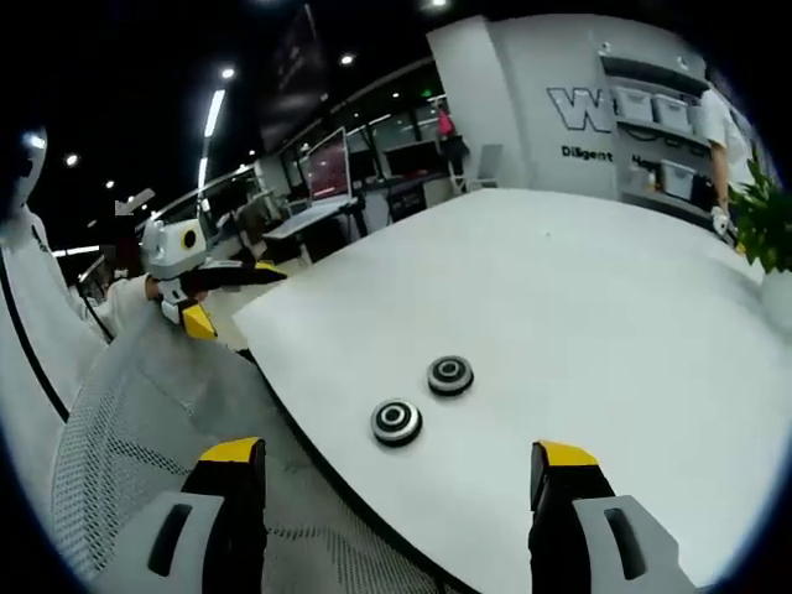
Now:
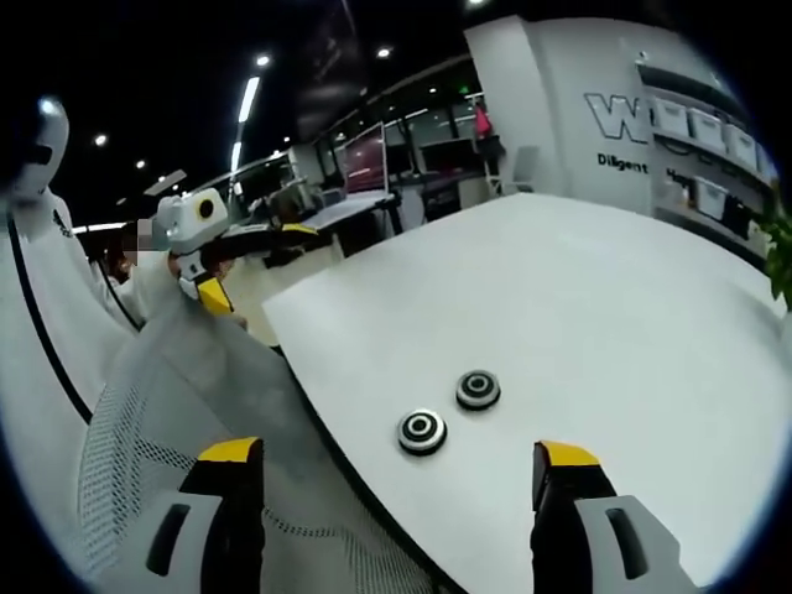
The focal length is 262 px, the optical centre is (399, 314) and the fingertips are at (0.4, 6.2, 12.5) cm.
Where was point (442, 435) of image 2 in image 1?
[417, 424]
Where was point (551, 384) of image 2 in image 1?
[525, 366]
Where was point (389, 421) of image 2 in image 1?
[361, 412]
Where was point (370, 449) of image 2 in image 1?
[344, 442]
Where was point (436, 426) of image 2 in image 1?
[410, 415]
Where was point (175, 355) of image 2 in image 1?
[147, 362]
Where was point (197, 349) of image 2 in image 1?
[166, 356]
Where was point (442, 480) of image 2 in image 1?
[420, 469]
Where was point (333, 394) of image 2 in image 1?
[303, 392]
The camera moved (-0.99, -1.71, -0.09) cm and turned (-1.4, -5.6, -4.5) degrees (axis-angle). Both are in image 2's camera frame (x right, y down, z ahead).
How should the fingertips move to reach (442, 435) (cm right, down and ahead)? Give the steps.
In image 1: (417, 424)
Lens distortion: too large to triangulate
Depth ≈ 20.6 cm
Right of the camera ≈ 3.7 cm
Down from the camera ≈ 10.5 cm
Offset = (right, down, depth) - fingertips = (3.7, 10.5, 20.6) - (0.4, 6.2, 12.5) = (3.3, 4.3, 8.1) cm
Would closing now pinch that exact spot? no
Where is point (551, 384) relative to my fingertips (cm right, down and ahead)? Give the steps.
In image 1: (525, 366)
Lens distortion: too large to triangulate
Depth ≈ 23.1 cm
Right of the camera ≈ 15.6 cm
Down from the camera ≈ 7.2 cm
Offset = (right, down, depth) - fingertips = (15.6, 7.2, 23.1) - (0.4, 6.2, 12.5) = (15.2, 1.0, 10.6) cm
Would closing now pinch that exact spot? no
